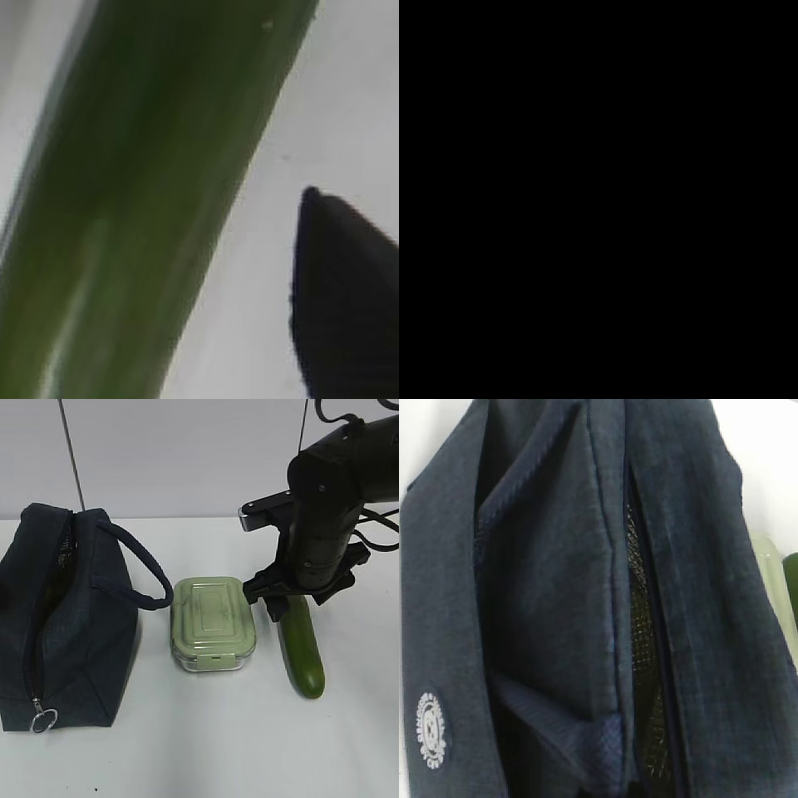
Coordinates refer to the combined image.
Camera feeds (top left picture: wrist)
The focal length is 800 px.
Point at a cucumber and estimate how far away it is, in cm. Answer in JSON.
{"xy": [166, 147], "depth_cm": 14.6}
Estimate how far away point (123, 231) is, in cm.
14.7
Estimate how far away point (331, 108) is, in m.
0.19
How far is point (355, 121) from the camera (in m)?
0.19
